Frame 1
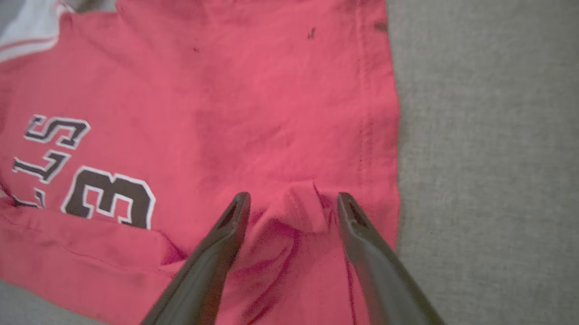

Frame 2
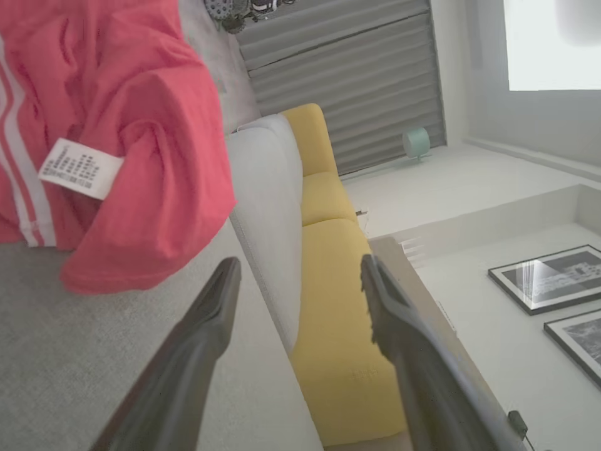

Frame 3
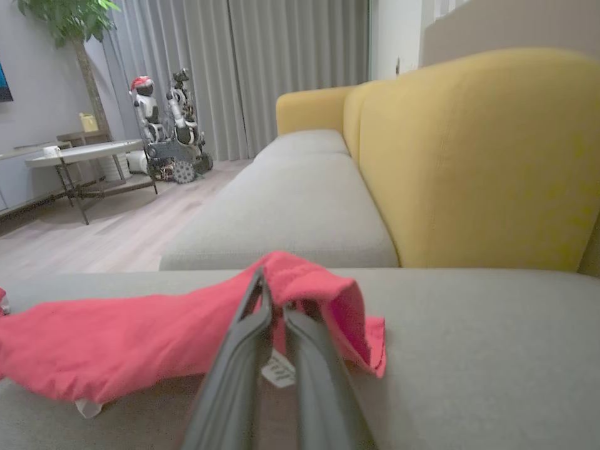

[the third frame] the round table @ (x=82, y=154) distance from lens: 190.1 centimeters
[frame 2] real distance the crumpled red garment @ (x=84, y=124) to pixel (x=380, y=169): 362.5 centimeters
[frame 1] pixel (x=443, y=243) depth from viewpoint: 9.4 centimeters
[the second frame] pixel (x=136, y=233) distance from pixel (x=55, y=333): 8.1 centimeters
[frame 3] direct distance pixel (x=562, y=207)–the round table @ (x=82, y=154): 231.9 centimeters
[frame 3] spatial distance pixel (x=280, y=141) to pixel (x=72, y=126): 221.9 centimeters
